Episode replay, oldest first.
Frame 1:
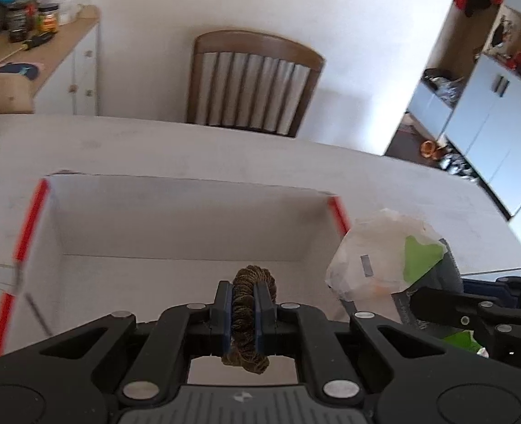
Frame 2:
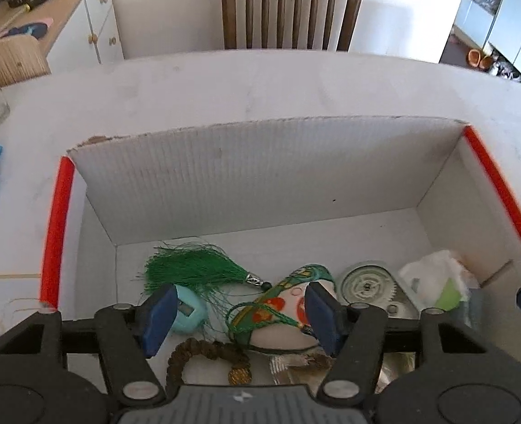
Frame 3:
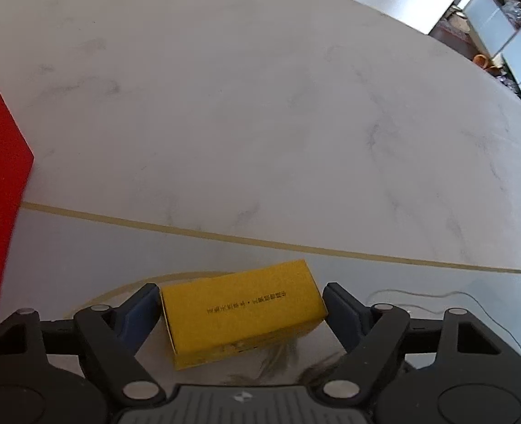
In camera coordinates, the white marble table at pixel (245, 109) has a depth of 22.6 centimetres.
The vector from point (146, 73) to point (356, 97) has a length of 16.5 centimetres.
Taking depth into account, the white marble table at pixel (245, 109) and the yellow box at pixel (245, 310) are 14.3 centimetres apart.
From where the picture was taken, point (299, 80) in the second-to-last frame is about 40.9 centimetres away.
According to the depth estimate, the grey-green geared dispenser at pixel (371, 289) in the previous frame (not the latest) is 22.8 centimetres from the camera.
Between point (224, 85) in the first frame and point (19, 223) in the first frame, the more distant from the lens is point (224, 85) in the first frame.
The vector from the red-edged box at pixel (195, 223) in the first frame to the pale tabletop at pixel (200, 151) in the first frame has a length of 21.8 centimetres.
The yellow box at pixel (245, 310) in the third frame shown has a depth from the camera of 13.4 centimetres.
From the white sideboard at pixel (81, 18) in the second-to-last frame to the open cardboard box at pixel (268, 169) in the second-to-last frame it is 63.7 centimetres.
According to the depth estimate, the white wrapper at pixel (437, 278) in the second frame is 21.4 centimetres from the camera.
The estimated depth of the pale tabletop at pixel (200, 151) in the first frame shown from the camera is 52.3 centimetres.
